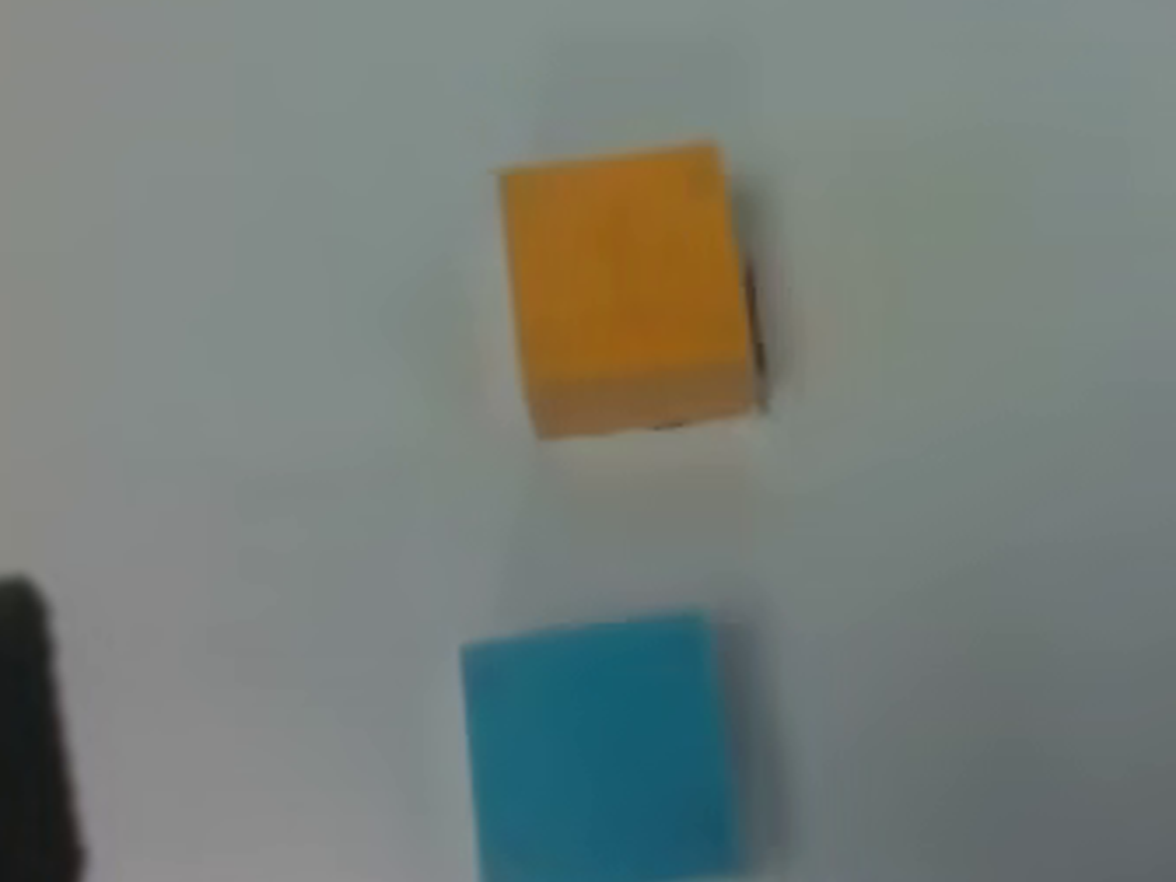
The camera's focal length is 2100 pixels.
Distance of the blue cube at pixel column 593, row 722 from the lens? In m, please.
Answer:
0.335
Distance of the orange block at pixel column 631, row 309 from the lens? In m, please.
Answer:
0.361
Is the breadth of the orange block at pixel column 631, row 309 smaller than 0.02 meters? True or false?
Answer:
false
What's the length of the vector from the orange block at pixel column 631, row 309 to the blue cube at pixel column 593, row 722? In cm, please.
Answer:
6.8
